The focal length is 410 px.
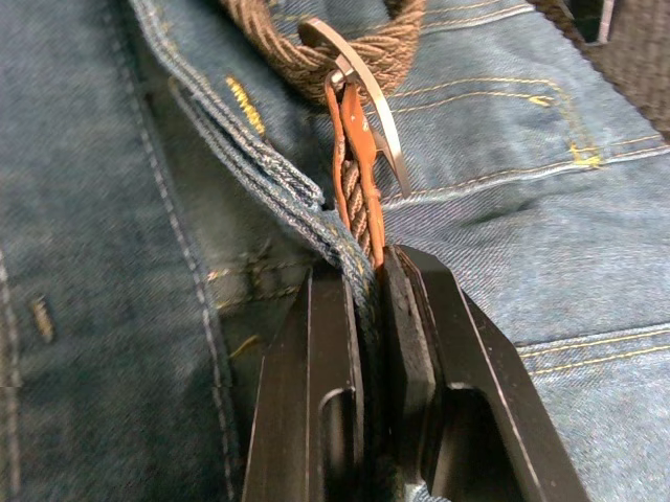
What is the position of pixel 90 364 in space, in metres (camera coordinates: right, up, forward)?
(-0.050, -0.024, 0.085)

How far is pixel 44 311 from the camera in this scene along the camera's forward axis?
0.086 metres

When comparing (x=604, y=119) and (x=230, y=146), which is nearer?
(x=230, y=146)

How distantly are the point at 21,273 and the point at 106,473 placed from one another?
4.5 cm

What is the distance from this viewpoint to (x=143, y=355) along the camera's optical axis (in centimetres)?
8.8

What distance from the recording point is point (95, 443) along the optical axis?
3.13 inches

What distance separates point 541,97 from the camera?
0.162 m

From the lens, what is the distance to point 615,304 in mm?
140

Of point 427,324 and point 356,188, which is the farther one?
point 356,188

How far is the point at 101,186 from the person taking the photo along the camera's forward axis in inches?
3.91

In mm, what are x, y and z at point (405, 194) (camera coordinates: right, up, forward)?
(20, 16, 120)

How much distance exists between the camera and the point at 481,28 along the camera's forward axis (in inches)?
6.74

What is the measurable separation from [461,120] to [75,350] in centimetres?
13.1

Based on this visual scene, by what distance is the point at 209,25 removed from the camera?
0.370 feet

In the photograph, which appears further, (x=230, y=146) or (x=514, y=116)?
(x=514, y=116)

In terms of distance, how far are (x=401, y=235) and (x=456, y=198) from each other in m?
0.026

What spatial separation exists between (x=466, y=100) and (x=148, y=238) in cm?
11.5
